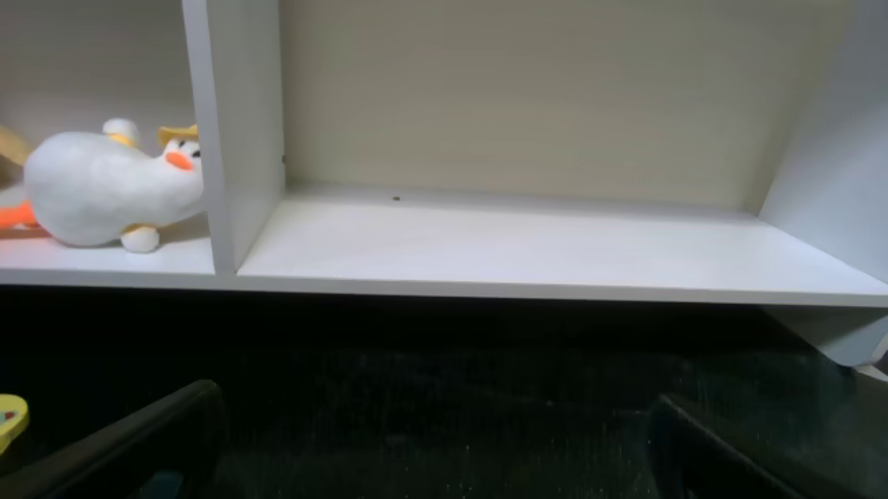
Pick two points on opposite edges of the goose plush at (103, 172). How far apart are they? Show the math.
Real size ≈ 8.8 cm
Edge pixels: (97, 244), (109, 121)
Apparent size = √((109 − 97)² + (244 − 121)²) = 124 px
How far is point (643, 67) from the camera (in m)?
0.46
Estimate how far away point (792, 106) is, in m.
0.49
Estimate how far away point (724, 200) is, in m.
0.54
